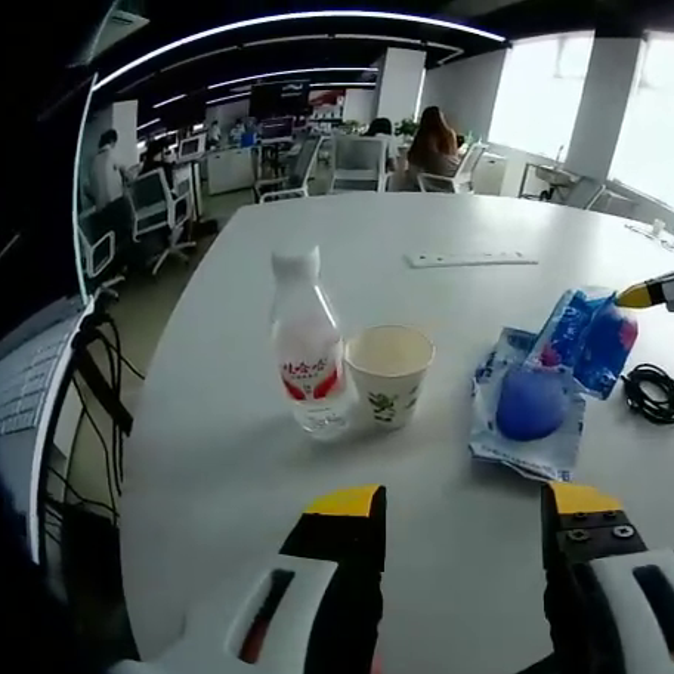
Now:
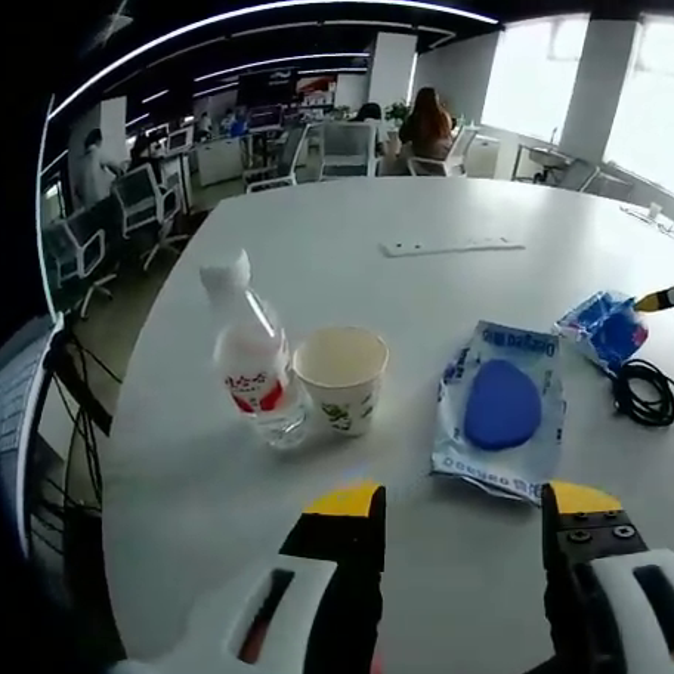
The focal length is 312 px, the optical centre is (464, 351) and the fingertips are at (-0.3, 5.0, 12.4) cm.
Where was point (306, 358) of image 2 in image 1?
[358, 350]
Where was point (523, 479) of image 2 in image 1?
[551, 466]
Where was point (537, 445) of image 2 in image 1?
[561, 437]
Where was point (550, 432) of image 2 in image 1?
[572, 425]
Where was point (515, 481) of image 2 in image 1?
[544, 467]
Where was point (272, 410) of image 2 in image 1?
[323, 398]
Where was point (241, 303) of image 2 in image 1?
[309, 293]
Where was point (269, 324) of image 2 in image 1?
[331, 315]
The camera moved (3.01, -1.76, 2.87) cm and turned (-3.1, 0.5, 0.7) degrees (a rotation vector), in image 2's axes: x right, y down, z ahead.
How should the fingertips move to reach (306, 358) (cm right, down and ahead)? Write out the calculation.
In image 1: (358, 350)
Lens distortion: too large to triangulate
Depth ≈ 22.3 cm
Right of the camera ≈ -12.4 cm
Down from the camera ≈ 0.6 cm
From the fingertips = (right, down, depth) - fingertips = (-12.4, 0.6, 22.3) - (-0.3, 5.0, 12.4) = (-12.1, -4.4, 9.9) cm
Would the fingertips close on that exact spot? no
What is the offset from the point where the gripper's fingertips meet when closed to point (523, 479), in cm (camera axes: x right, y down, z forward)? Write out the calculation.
In image 1: (551, 466)
Lens distortion: small
With the camera's turn undone = (551, 466) rotated by (3.1, -0.5, -0.7) degrees = (548, 446)
Disparity in y = 446 - 479 = -33 px
Pixels from centre = 446 - 351 = 95 px
Depth = (focal length * move down - pixels from centre * move ahead) / disparity = (312 * (-1.76) - 95 * 2.87) / (-33) = (-549.12 - 272.65) / (-33) = -821.77 / (-33) = 24.9 cm
Right of the camera ≈ 5.1 cm
Down from the camera ≈ 11.0 cm
From the fingertips = (right, down, depth) - fingertips = (5.1, 11.0, 24.9) - (-0.3, 5.0, 12.4) = (5.4, 6.0, 12.5) cm
Would the fingertips close on that exact spot? no
